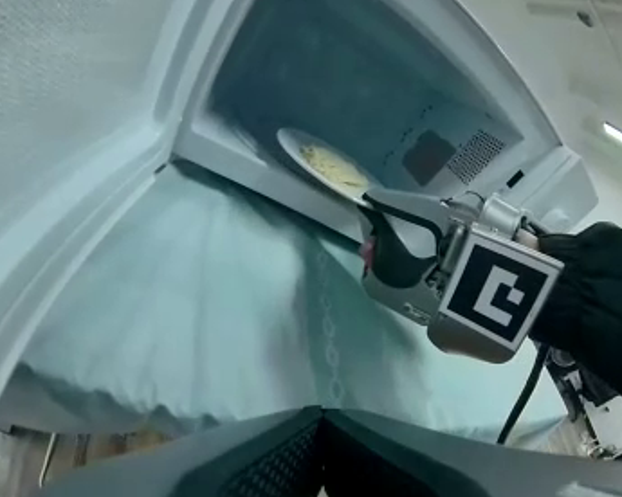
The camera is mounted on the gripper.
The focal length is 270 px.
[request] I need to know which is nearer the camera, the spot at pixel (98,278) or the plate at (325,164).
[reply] The spot at pixel (98,278).
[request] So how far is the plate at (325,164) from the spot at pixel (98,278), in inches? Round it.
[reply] ~9 inches.
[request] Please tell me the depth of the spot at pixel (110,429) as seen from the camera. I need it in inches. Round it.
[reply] ~4 inches.
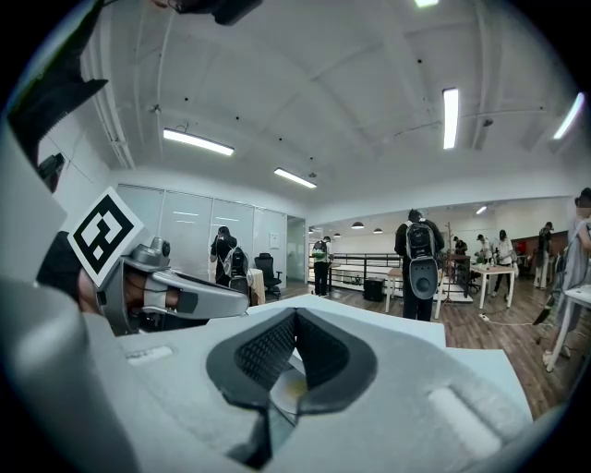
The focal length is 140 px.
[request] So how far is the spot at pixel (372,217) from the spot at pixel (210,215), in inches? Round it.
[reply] ~160 inches.
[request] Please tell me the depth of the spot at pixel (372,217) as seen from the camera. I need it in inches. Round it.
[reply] ~137 inches.
